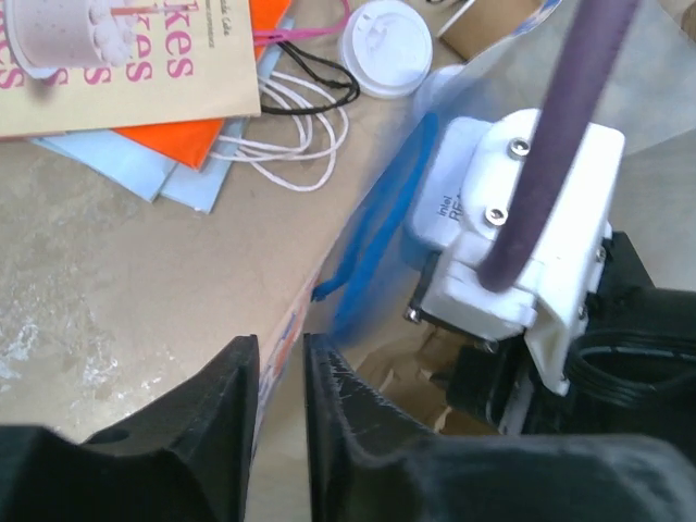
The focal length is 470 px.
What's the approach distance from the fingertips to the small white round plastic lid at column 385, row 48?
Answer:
~35.4 cm
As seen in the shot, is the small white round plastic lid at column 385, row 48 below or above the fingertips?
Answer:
above
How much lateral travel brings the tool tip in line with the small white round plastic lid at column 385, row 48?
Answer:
8.0 cm to the right
